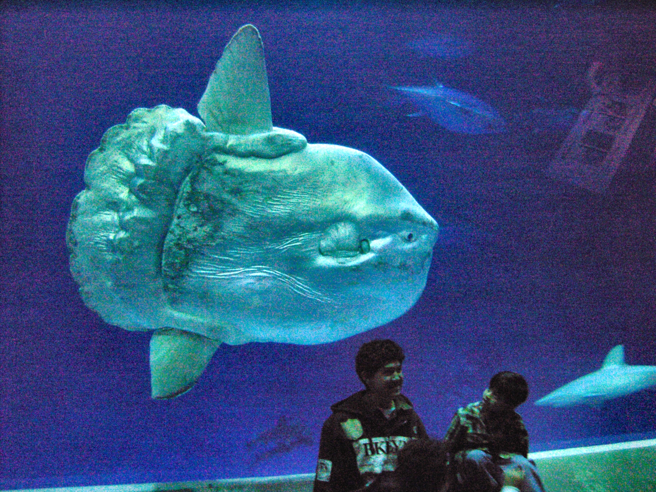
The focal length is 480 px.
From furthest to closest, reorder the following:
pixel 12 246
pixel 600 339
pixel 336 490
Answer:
pixel 600 339 > pixel 12 246 > pixel 336 490

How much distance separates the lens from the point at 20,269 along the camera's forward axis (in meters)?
2.58

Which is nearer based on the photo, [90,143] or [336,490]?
[336,490]

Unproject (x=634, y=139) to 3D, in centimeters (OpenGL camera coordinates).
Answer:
(184, 64, -291)

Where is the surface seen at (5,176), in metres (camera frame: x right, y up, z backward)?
(-1.72, 0.37, -2.57)

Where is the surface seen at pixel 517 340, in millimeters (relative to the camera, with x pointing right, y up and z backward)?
(1147, -573, -2922)

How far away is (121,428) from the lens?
105 inches

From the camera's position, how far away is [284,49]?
264cm

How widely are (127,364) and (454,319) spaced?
1858mm

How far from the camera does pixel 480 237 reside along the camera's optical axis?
2.83m

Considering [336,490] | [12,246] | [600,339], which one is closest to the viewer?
[336,490]

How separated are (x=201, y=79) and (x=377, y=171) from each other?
1562 mm

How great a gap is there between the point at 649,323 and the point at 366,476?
2.62 metres

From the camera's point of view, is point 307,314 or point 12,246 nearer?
point 307,314

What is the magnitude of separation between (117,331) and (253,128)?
1.71 meters

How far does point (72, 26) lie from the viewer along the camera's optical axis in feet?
8.49

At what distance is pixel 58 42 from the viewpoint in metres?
2.58

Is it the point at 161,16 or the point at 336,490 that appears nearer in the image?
the point at 336,490

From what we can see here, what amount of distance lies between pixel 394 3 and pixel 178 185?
1.91 meters

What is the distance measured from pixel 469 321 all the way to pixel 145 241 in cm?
204

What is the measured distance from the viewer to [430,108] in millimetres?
2738

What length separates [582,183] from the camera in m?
2.92

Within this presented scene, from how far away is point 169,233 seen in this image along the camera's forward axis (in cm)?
142
